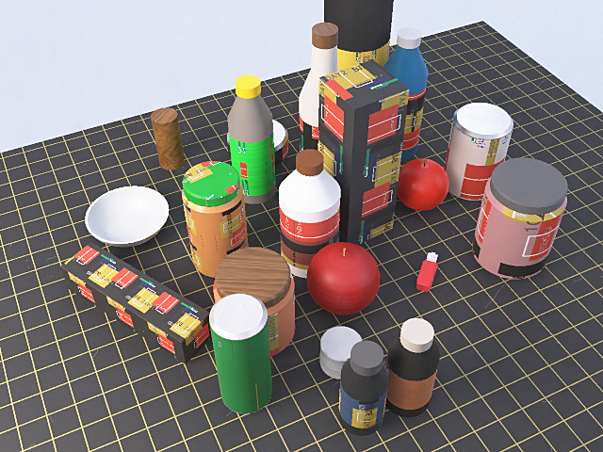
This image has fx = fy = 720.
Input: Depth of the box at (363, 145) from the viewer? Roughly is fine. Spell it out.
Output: Seventy-eight centimetres
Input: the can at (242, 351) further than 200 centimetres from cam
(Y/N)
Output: N
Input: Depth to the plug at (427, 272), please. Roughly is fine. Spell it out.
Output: Eighty-five centimetres
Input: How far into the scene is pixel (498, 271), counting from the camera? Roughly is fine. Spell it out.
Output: Eighty-five centimetres
